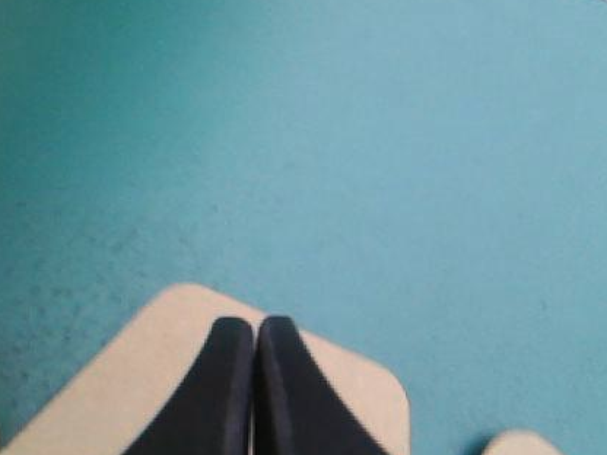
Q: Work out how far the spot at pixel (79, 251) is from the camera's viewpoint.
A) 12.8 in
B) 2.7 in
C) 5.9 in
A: A)
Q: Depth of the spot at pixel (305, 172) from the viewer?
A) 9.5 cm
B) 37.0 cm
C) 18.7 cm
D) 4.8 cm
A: B)
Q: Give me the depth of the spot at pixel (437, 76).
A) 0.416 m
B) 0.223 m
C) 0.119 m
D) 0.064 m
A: A)
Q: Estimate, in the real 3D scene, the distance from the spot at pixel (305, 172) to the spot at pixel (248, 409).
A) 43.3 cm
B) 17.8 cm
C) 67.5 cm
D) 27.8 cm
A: D)
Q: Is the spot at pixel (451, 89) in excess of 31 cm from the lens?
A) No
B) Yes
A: B)
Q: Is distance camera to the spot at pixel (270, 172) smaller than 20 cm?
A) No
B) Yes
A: A)
